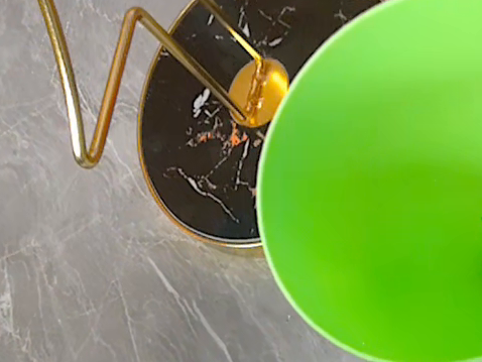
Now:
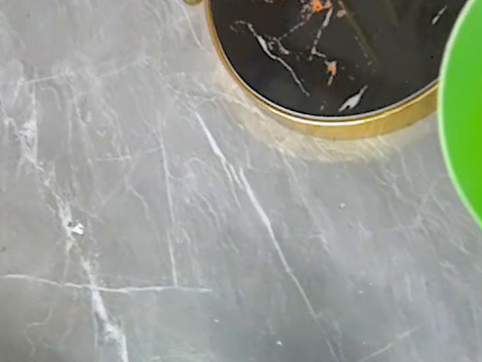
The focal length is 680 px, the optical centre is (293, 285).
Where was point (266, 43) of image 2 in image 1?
[196, 183]
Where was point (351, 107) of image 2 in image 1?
hidden
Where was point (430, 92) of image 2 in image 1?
hidden
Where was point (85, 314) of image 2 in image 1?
out of view
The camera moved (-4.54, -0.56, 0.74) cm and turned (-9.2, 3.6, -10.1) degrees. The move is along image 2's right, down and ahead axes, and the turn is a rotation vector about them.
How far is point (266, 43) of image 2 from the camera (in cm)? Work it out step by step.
Same point in image 1: (196, 183)
Lens distortion: small, but non-square pixels can throw off triangulation
Estimated depth ≈ 33.4 cm
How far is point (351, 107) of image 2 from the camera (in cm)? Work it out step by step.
Same point in image 1: hidden, so can't triangulate
Estimated depth ≈ 31.5 cm
